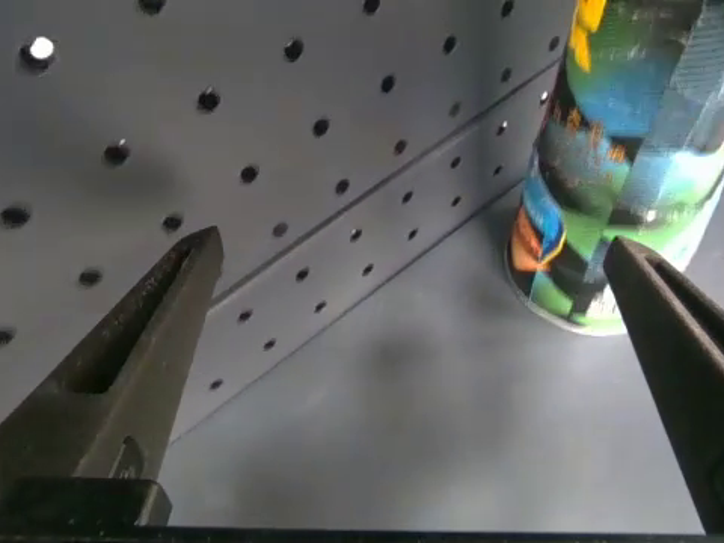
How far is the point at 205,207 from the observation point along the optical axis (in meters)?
0.14

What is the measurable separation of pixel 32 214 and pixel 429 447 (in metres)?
0.14

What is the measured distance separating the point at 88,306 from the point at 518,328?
0.15 metres

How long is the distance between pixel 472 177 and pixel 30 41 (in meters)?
0.16

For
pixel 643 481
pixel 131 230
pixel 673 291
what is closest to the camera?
pixel 673 291

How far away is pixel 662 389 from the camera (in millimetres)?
98

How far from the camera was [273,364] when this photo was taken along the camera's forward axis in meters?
0.20

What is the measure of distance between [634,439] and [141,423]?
0.16m

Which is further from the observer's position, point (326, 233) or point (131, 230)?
point (326, 233)

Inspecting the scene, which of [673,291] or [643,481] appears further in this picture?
[643,481]

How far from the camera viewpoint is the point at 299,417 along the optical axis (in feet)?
0.61

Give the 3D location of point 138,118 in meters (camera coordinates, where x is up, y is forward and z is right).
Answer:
(0.034, 0.112, -0.050)

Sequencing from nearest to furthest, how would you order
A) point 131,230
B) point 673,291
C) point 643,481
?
point 673,291 < point 131,230 < point 643,481

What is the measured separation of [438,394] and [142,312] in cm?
11.9

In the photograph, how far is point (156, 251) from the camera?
13.6 centimetres

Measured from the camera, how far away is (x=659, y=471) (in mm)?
159

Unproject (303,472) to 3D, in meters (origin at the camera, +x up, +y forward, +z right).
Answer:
(-0.072, 0.175, -0.021)

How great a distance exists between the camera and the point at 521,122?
0.674ft

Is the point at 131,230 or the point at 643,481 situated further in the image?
the point at 643,481

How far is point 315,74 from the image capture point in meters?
0.13

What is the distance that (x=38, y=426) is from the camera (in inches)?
2.90

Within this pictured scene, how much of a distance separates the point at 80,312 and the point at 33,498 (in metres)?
0.08

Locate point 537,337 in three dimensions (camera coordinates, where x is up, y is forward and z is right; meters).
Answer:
(-0.026, 0.192, 0.069)
